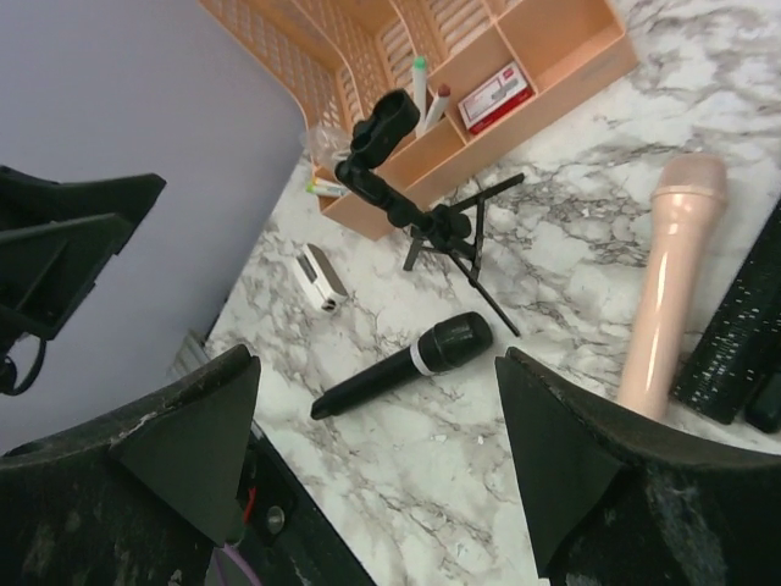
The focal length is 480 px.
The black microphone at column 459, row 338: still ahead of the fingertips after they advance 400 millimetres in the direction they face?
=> no
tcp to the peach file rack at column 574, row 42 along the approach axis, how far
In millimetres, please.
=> About 405 millimetres along the axis.
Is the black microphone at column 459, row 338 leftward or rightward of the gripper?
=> Going by the photo, right.
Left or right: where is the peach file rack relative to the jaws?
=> Right.
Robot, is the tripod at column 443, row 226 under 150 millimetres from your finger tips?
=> no
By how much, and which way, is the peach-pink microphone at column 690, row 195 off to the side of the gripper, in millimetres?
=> Around 213 millimetres to the right.
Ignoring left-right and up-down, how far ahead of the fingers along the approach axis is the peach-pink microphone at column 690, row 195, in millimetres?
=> 184 millimetres from the fingertips.
